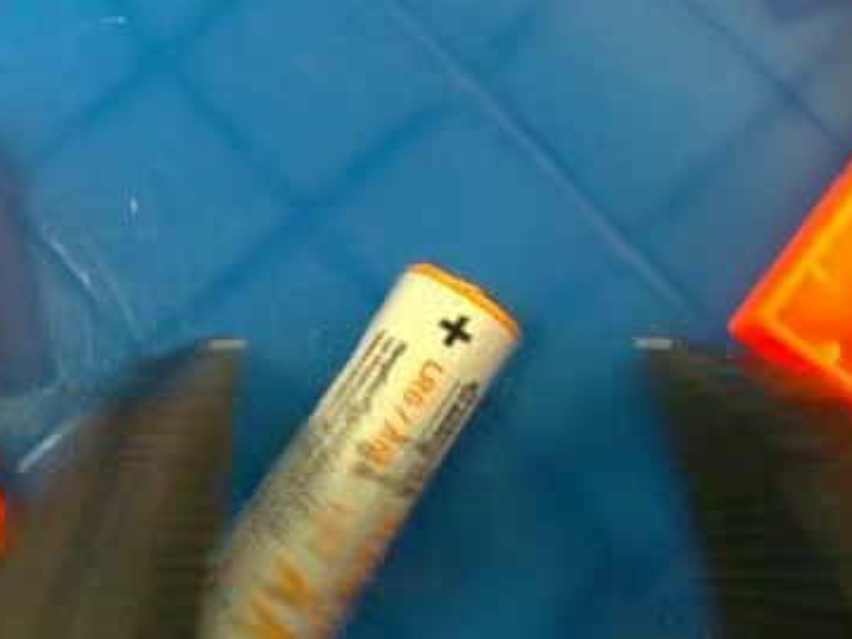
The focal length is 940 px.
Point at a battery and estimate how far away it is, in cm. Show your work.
Position in the image: (347, 478)
Edge pixels: (280, 456), (397, 529)
Span in the image = sqrt((397 - 280)**2 + (529 - 456)**2) = 138 px
Actual span ~ 1.5 cm
Distance = focal length * actual span / span in the image = 940 * 1.5 / 138 = 10.2 cm
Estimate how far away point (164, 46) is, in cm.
12.2
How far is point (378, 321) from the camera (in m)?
0.107
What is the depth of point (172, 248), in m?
0.116
